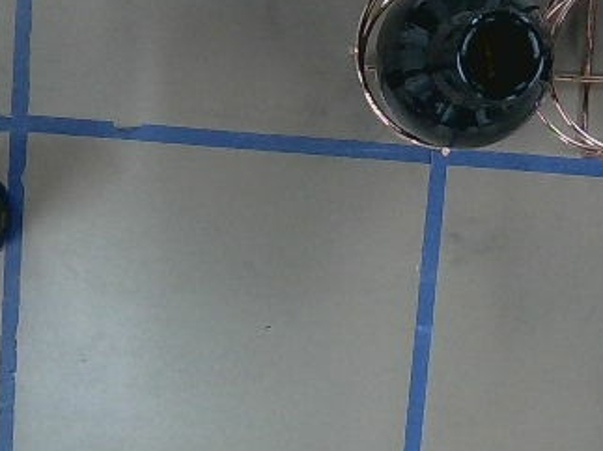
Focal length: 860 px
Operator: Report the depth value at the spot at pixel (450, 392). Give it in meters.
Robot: 0.510
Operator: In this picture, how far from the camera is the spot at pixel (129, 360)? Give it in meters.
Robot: 0.529
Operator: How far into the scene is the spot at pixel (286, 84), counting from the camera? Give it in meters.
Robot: 0.502
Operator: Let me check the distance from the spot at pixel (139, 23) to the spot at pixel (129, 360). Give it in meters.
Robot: 0.198
